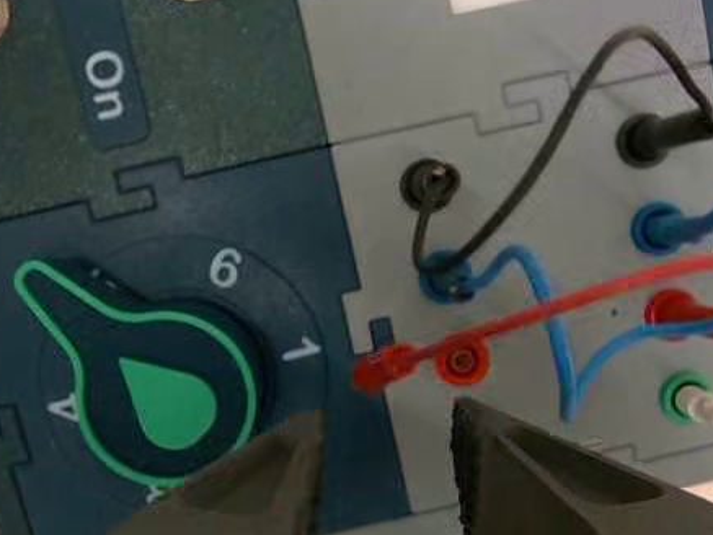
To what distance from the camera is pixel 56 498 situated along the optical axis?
0.175 m

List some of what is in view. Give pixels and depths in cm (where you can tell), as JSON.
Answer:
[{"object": "open red socket", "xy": [464, 359], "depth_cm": 17.6}, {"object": "arching blue wire", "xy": [562, 351]}, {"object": "red wire", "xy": [617, 286]}]

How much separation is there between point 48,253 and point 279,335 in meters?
0.061

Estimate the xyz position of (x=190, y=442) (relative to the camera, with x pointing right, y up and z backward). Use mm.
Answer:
(-38, -40, -155)

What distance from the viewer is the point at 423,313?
0.580 ft

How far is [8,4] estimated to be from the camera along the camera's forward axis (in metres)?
0.168

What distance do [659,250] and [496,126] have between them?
0.170 ft

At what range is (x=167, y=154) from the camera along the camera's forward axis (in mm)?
171

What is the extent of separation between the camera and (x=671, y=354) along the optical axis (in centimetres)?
18.0

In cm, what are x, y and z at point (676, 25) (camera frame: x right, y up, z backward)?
(7.9, 6.0, -17.5)

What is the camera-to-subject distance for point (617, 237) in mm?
178

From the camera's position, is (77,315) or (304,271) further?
(304,271)

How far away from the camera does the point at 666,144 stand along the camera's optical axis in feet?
0.530

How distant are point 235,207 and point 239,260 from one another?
0.043ft

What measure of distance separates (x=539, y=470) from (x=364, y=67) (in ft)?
0.363

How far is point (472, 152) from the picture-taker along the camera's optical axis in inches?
6.88

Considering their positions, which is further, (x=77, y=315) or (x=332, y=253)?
(x=332, y=253)
